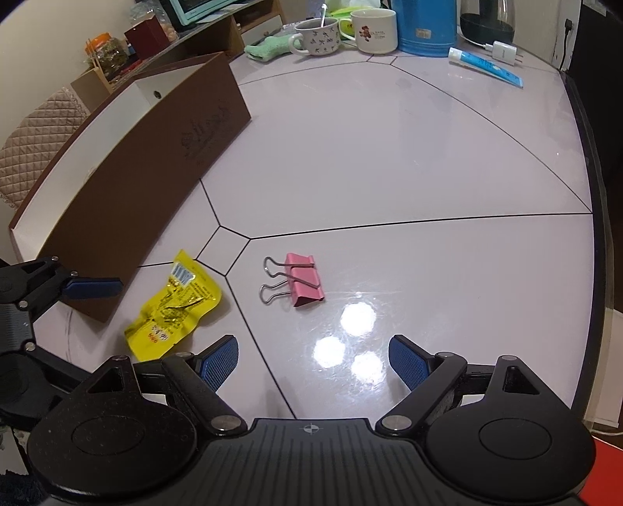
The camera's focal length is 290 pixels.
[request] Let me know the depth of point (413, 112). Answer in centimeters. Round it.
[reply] 32 cm
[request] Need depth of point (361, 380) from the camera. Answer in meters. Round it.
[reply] 0.20 m
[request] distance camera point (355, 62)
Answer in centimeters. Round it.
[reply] 41 cm
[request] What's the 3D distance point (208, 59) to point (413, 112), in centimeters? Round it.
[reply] 28 cm
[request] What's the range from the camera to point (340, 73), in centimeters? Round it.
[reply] 40 cm
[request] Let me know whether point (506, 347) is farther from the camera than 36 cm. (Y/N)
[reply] N
